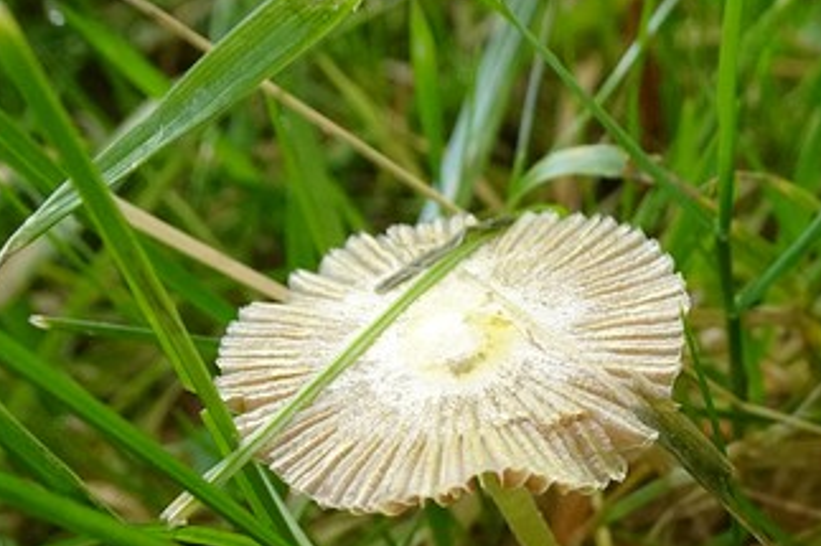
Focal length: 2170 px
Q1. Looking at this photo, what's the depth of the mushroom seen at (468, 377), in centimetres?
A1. 16.2 centimetres

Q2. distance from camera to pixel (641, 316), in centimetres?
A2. 16.5 centimetres

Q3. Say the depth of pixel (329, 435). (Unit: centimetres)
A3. 16.2 centimetres

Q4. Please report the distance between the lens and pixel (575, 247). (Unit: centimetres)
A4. 17.3 centimetres

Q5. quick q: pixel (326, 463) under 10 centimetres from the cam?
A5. nope

